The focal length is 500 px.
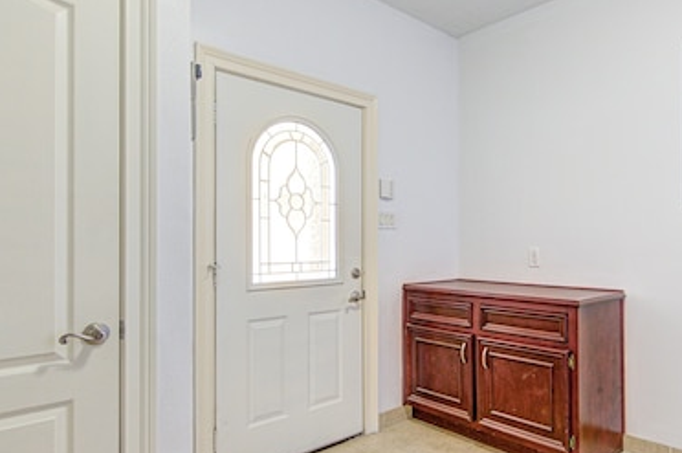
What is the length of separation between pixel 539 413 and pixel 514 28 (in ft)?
7.86

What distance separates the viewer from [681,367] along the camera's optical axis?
237 centimetres

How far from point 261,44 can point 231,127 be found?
47cm

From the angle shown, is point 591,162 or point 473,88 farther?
point 473,88

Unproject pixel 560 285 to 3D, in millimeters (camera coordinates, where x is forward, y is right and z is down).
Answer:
(2919, 1349, 360)

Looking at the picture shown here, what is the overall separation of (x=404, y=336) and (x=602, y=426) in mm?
1261

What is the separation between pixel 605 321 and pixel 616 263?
374 millimetres

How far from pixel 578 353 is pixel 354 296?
50.1 inches

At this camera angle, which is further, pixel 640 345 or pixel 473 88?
pixel 473 88

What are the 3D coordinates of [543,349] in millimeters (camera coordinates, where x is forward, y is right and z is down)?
(2427, 1036, 625)

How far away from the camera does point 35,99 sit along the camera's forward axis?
5.02 ft

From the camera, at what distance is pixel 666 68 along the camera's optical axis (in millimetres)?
2459

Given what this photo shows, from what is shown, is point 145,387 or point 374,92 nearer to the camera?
point 145,387

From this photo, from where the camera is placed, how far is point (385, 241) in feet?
10.3

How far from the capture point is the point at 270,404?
8.65 feet

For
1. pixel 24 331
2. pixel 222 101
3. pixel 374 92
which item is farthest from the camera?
pixel 374 92

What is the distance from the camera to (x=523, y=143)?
10.3 feet

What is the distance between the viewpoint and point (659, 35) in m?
2.49

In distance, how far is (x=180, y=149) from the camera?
1.73m

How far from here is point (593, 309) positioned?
2.40 meters

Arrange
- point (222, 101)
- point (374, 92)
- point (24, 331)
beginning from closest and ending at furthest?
point (24, 331) → point (222, 101) → point (374, 92)

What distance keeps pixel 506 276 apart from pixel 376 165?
1141 millimetres

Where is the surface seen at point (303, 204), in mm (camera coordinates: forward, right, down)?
(2792, -186, -117)
